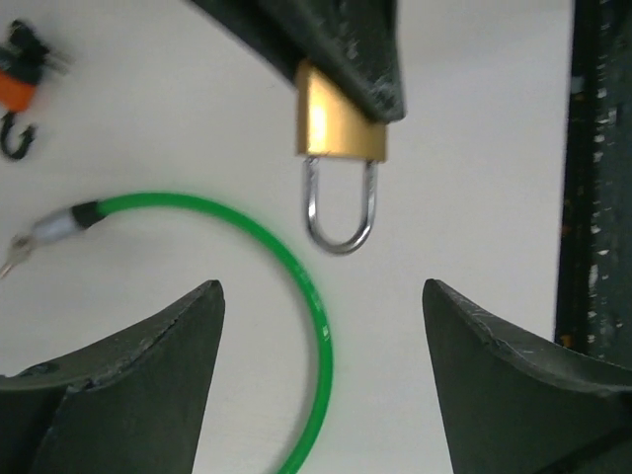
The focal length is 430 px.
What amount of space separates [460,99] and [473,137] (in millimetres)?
31

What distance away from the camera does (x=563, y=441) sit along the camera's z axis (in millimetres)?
61

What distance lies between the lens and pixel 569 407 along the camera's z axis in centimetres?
5.9

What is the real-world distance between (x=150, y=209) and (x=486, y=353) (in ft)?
1.07

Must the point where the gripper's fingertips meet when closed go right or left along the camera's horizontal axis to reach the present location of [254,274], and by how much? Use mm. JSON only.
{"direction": "left", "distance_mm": 52}

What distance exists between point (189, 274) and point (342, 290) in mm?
128

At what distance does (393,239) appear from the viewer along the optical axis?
12.98 inches

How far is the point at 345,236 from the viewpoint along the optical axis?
33.5 cm

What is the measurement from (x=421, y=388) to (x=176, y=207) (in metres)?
0.25

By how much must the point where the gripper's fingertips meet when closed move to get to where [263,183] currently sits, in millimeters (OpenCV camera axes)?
(-45, -61, 196)

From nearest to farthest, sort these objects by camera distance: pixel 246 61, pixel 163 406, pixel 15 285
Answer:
pixel 163 406 < pixel 246 61 < pixel 15 285

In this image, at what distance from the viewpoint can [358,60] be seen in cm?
13.4

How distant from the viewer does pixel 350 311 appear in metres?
0.34

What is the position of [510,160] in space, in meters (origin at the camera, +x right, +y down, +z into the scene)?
(0.147, -0.058, 0.316)

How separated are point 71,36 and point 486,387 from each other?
1.404 ft

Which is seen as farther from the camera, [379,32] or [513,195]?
[513,195]

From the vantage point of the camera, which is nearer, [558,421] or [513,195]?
[558,421]

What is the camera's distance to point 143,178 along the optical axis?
0.36m

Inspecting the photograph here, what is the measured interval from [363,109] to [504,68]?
23.1cm

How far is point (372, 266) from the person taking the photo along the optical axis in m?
0.33

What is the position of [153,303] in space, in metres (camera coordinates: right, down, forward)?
(-0.137, 0.056, 0.361)

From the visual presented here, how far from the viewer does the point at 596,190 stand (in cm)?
30.3

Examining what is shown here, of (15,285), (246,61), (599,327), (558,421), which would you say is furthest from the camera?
(15,285)

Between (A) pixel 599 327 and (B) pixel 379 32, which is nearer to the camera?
(B) pixel 379 32

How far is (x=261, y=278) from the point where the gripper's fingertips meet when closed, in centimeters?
20.3

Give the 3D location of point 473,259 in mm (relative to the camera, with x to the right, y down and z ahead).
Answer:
(121, 17, 320)

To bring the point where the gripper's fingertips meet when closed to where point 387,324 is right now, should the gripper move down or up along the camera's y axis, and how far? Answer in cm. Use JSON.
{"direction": "down", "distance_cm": 5.0}
